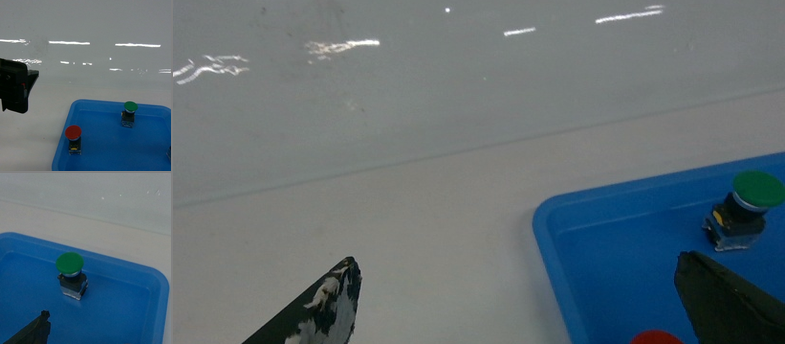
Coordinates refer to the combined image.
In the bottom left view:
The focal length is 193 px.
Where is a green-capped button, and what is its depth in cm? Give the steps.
Location: (69, 264)
Edge pixels: (55, 263), (83, 263)
Span in the image = 83 - 55 = 28 px
Real span: about 4.0 cm
Depth = focal length * real span / span in the image = 193 * 4.0 / 28 = 27.6 cm
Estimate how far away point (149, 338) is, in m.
0.270
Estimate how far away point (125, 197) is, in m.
0.438
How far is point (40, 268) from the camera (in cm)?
36.1
